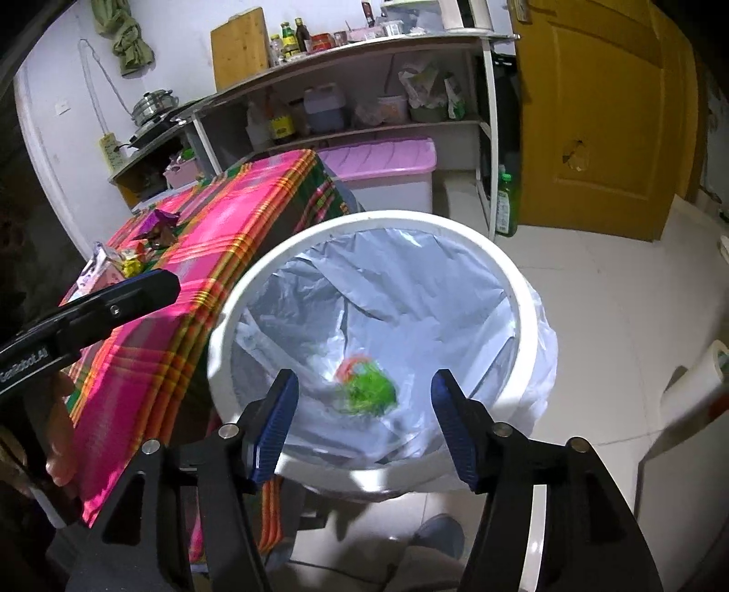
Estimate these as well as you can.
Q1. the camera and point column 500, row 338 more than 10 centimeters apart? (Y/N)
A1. Y

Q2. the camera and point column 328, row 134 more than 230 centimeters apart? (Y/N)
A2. N

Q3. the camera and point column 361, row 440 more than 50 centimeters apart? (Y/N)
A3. N

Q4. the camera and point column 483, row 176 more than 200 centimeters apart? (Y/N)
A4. N

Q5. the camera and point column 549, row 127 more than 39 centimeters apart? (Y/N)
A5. Y

